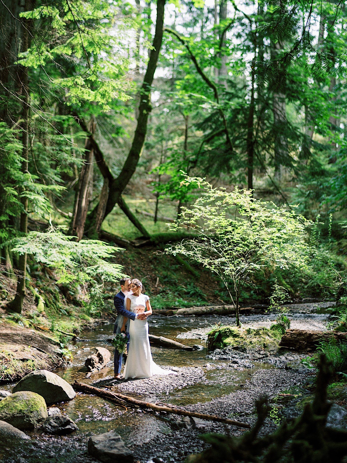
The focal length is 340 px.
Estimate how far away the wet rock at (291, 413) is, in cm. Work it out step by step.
Edges: (282, 414), (303, 409)
True size ≈ 26.9 cm
Apparent size = √((303 - 282)² + (414 - 409)²) = 22 px
Distance from the camera = focal length · true size / apparent size = 340 · 26.9 / 22 = 415.7 cm
